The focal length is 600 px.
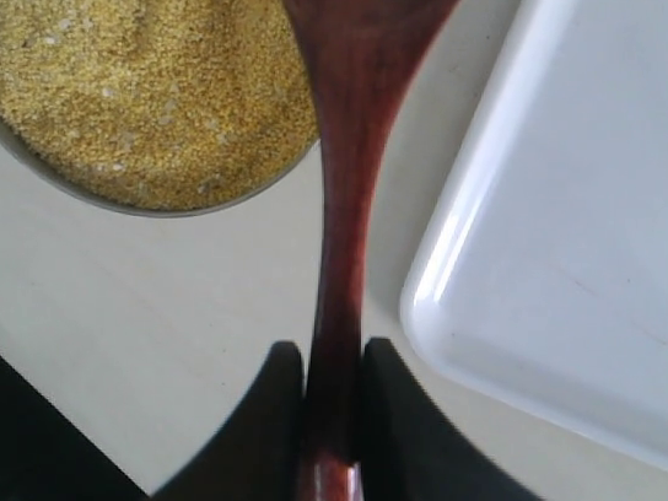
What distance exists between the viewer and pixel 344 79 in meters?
0.102

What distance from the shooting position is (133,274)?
0.298 metres

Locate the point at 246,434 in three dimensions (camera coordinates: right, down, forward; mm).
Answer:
(-12, 25, 84)

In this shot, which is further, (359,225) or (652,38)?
(652,38)

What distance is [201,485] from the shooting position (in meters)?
0.071

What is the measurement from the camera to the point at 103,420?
329mm

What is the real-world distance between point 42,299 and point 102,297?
0.035 meters

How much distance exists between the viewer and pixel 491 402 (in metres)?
0.276

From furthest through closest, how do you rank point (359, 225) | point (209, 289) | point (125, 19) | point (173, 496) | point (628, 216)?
point (209, 289), point (628, 216), point (125, 19), point (359, 225), point (173, 496)

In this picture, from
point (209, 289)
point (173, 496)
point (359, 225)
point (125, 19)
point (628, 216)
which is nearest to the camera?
point (173, 496)

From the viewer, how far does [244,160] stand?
205 mm

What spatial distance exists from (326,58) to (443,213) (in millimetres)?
158

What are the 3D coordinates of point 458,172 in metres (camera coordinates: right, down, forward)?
(0.051, -0.032, 0.246)

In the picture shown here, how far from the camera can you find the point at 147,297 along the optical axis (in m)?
0.300

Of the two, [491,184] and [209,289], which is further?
[209,289]

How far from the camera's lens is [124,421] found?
1.069ft

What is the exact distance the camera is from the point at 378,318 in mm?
275

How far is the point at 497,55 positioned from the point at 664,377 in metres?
0.149

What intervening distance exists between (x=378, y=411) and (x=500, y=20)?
7.31 inches

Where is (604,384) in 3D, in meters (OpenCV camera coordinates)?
(0.115, 0.057, 0.262)

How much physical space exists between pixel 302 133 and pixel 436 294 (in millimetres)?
105

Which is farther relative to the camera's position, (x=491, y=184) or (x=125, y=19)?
(x=491, y=184)

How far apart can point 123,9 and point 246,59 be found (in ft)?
0.150
